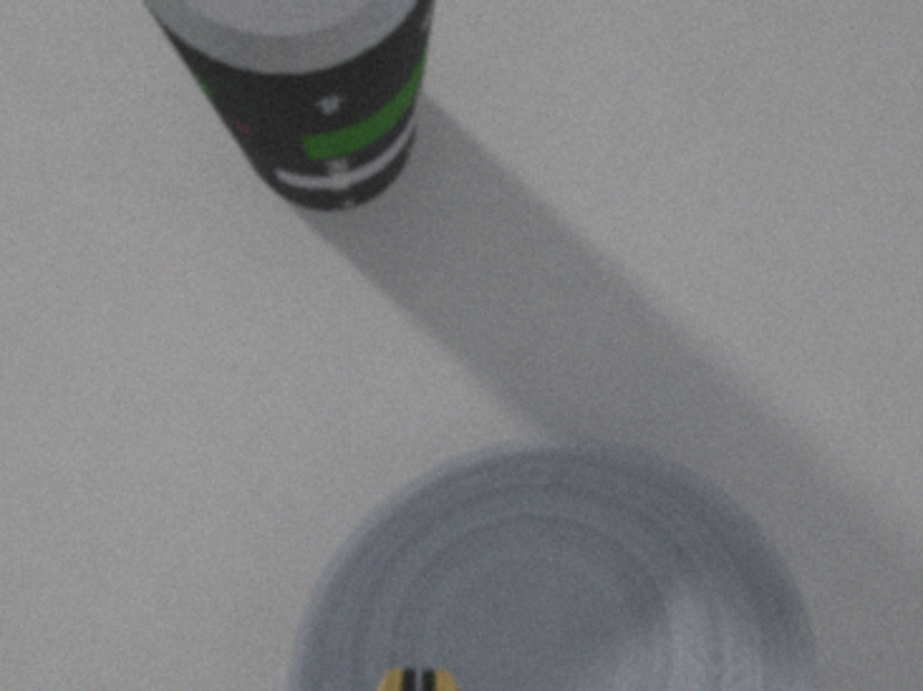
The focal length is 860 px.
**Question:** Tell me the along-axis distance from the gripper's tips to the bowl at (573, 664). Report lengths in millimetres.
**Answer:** 87 mm

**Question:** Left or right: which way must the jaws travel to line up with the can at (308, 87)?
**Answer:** left

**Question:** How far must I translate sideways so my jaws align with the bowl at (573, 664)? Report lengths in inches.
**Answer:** 2.0 in to the right

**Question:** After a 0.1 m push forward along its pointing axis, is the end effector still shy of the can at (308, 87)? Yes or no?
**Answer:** no

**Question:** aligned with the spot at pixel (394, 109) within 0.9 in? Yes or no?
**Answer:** no

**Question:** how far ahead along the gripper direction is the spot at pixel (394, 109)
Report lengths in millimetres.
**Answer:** 105 mm

